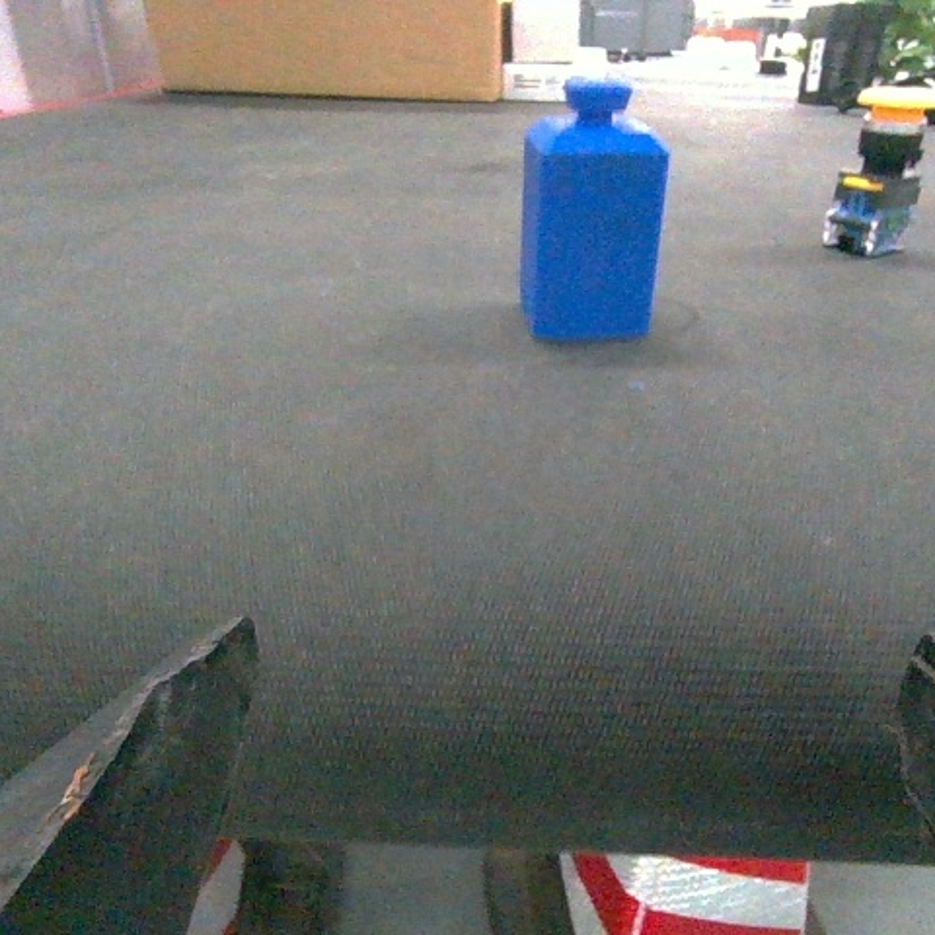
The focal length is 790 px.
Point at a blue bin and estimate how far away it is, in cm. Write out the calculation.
Position in the image: (597, 164)
Edges: (590, 339), (598, 80)
Apparent size = sqrt((598 - 590)^2 + (339 - 80)^2) = 259 px
Physical size: about 9.0 cm
Depth = focal length * physical size / apparent size = 790 * 9.0 / 259 = 27.5 cm
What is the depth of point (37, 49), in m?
0.941
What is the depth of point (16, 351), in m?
0.292
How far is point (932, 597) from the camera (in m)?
0.187
